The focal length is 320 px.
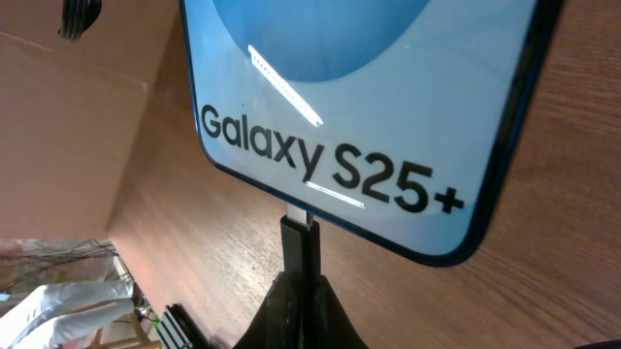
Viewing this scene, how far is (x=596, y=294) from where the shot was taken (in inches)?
9.64

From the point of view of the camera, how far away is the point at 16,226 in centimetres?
65.4

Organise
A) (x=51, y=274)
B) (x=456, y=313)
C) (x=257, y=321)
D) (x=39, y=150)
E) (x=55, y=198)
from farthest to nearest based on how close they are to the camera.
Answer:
(x=51, y=274) → (x=55, y=198) → (x=39, y=150) → (x=456, y=313) → (x=257, y=321)

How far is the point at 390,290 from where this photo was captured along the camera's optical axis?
1.122 ft

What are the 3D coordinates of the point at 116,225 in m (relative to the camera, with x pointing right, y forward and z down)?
(-0.461, 0.756, 0.126)

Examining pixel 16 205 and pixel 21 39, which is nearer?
pixel 21 39

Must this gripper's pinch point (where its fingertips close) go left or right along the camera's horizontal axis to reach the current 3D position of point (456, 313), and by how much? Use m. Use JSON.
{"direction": "right", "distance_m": 0.143}

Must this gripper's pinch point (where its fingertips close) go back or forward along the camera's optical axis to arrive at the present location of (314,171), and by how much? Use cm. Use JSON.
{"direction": "back", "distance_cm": 2.5}

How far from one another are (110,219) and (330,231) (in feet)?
2.13

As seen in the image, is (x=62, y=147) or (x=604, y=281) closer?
(x=604, y=281)

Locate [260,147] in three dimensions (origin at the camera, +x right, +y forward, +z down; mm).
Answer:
(-12, 77, -6)

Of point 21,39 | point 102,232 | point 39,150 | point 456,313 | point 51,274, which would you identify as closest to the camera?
point 456,313

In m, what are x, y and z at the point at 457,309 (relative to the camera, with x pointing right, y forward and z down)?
(0.144, 0.301, 0.131)

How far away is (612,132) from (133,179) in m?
0.81

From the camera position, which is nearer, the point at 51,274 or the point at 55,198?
the point at 55,198

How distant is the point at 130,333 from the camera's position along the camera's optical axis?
1730mm

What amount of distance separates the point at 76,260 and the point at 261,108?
8.586 ft

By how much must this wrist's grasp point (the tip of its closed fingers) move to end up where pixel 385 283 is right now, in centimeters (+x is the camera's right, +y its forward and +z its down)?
(8.6, 25.1, 8.7)

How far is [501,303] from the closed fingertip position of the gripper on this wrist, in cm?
26.8

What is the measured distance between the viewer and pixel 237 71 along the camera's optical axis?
2.93 inches

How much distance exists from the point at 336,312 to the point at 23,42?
2.407 feet

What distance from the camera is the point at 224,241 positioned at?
0.51 meters

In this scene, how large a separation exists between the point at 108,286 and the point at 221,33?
184.5cm

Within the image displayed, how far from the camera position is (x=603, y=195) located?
25.0 cm

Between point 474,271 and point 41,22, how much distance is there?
2.496ft

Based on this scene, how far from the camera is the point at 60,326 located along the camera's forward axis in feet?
4.11

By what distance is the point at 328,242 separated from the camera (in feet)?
1.30
